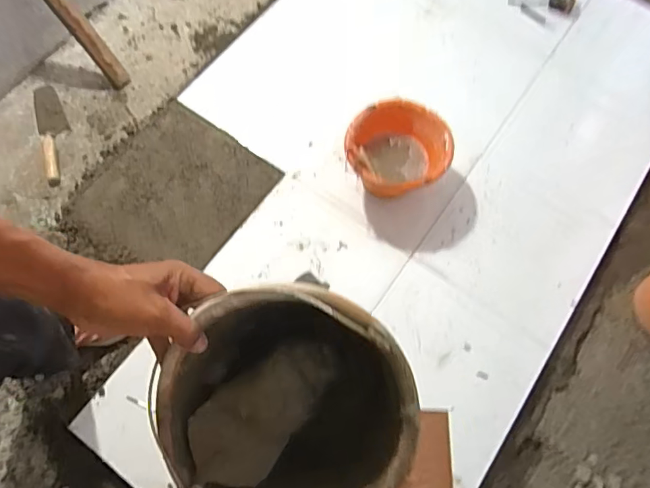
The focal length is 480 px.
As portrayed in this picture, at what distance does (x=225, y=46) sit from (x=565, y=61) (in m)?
1.095

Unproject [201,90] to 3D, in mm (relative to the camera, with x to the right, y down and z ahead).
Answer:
(-369, -457, 1431)

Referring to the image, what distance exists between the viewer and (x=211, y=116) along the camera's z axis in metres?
1.406

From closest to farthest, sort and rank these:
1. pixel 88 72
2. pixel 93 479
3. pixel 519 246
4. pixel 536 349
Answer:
pixel 93 479 → pixel 536 349 → pixel 519 246 → pixel 88 72

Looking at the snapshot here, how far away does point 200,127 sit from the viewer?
4.536 ft

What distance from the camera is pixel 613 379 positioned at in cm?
126.0

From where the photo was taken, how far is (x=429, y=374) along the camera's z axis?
118.1 centimetres

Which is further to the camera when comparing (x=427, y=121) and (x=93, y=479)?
(x=427, y=121)

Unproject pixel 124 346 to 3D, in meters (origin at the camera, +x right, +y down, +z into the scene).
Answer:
(-0.490, 0.250, 1.170)

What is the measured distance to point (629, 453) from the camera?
1.203m

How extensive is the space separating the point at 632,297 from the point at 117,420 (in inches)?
51.65

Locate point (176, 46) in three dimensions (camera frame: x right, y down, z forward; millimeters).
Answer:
(-471, -625, 1516)

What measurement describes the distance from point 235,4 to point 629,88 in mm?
1289

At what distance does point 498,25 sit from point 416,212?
790 mm

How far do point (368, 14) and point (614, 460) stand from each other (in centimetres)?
147.4

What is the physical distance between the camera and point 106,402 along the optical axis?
3.587 feet

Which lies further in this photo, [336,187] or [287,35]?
[287,35]

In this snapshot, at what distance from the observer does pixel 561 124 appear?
149.5 centimetres

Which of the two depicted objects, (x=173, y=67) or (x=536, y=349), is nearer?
(x=536, y=349)

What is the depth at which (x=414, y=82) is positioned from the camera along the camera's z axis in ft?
5.147

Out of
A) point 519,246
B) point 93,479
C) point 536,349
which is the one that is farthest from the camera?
point 519,246

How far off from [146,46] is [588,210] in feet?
4.644

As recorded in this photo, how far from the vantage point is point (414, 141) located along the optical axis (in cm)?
127.0
